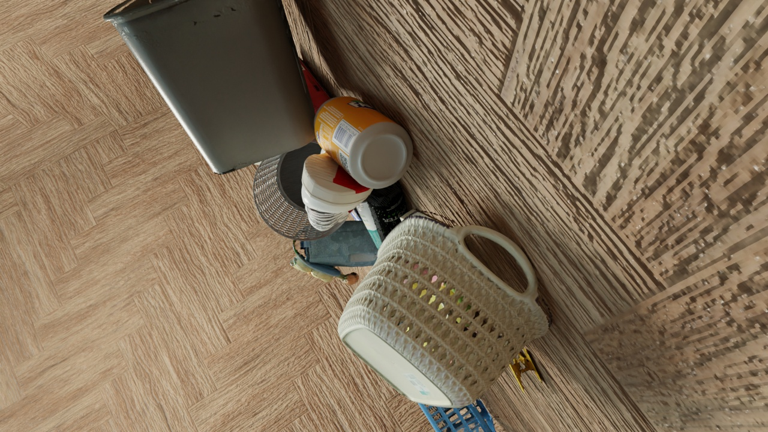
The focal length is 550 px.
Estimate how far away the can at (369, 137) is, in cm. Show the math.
Opposite edges: (323, 103), (402, 176)
Physical size ≈ 13.0 cm
Size in the image = sqrt((402 - 323)^2 + (176 - 103)^2) = 108 px
Depth = focal length * physical size / size in the image = 550 * 13.0 / 108 = 66.2 cm
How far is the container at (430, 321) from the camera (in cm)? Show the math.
Opposite edges: (510, 239), (376, 372)
Physical size ≈ 20.4 cm
Size in the image = sqrt((510 - 376)^2 + (372 - 239)^2) = 189 px
Depth = focal length * physical size / size in the image = 550 * 20.4 / 189 = 59.4 cm
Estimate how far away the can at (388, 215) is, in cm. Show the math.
Opposite edges: (373, 189), (389, 233)
Physical size ≈ 6.8 cm
Size in the image = sqrt((389 - 373)^2 + (233 - 189)^2) = 47 px
Depth = focal length * physical size / size in the image = 550 * 6.8 / 47 = 79.6 cm
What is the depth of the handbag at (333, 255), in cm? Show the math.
Opposite edges: (294, 251), (377, 251)
Physical size ≈ 15.3 cm
Size in the image = 377 - 294 = 83 px
Depth = focal length * physical size / size in the image = 550 * 15.3 / 83 = 101.4 cm
